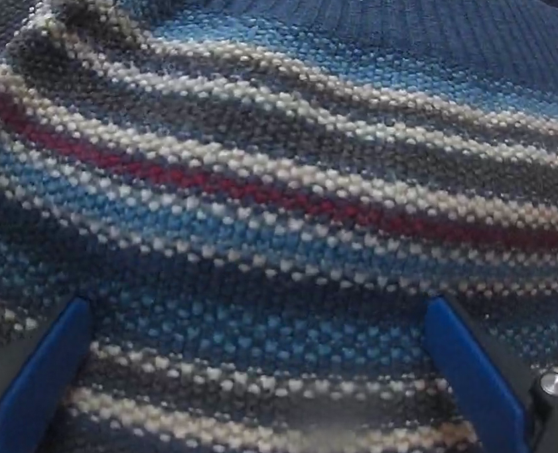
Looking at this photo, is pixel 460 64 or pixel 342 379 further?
pixel 460 64

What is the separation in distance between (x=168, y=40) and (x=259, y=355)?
115mm

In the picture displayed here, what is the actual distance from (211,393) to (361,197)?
7.2cm

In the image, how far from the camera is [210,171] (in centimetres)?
12.1

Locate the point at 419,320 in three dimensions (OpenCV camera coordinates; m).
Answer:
(0.043, 0.030, 0.119)

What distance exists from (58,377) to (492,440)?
0.340ft

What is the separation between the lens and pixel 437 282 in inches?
4.77

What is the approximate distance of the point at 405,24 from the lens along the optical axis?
0.514 ft

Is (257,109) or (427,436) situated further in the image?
(257,109)

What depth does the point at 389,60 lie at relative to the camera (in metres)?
0.147

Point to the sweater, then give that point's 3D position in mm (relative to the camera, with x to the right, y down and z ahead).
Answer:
(288,161), at (3, -20, 126)

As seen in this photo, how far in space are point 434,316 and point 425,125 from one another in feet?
0.221

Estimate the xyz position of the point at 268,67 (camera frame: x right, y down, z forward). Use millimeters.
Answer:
(-3, -56, 136)

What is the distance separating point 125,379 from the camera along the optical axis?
0.334 feet

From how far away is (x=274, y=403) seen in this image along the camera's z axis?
0.104 m

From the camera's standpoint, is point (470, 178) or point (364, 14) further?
point (364, 14)

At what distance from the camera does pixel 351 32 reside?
0.149 m

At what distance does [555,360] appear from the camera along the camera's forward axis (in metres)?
0.116
